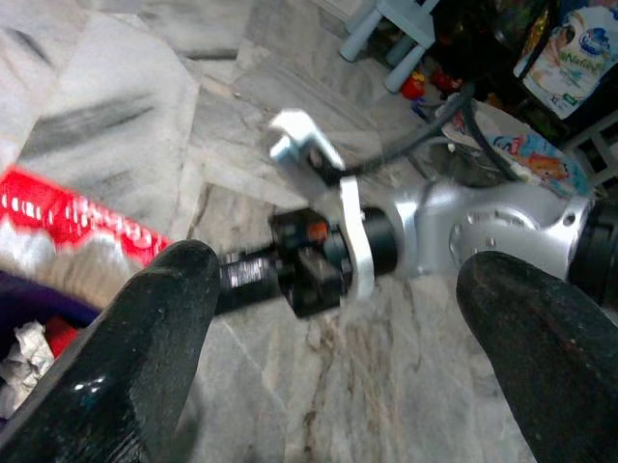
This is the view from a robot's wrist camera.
the surface at (x=598, y=44) distance to camera: 159 cm
the surface at (x=403, y=193) range from camera: 24 cm
foreground pick, the surface at (x=586, y=347) vs the surface at (x=285, y=375): The surface at (x=586, y=347)
camera distance difference the surface at (x=206, y=182) vs the surface at (x=58, y=314): 37 cm
the surface at (x=561, y=401) camera distance: 7 cm
